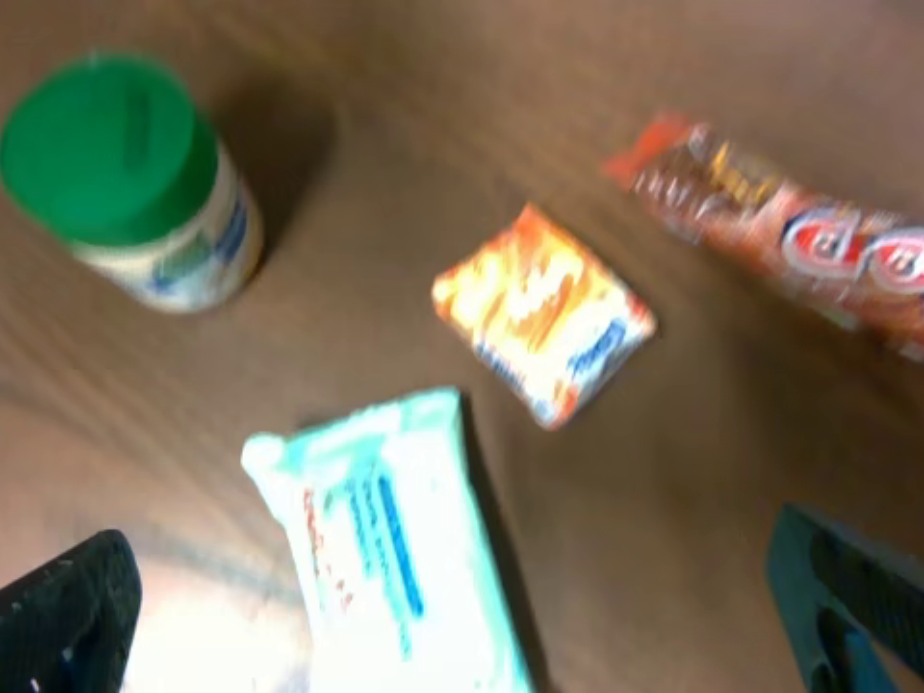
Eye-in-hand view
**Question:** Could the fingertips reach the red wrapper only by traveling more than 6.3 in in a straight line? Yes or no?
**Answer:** Yes.

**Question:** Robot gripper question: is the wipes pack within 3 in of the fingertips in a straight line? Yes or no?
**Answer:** No.

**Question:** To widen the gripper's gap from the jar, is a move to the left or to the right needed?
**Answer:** Right.

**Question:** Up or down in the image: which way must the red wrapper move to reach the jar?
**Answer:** Up.

